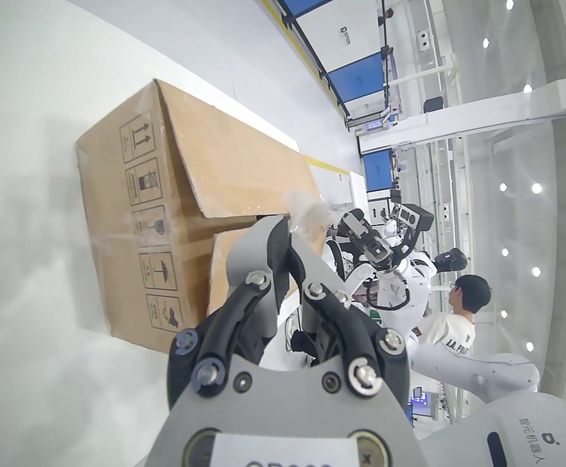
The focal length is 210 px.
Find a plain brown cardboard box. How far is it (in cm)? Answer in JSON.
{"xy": [171, 172], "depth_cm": 16.3}
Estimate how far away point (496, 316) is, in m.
6.82
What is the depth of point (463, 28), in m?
5.50
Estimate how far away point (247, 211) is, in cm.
20.0
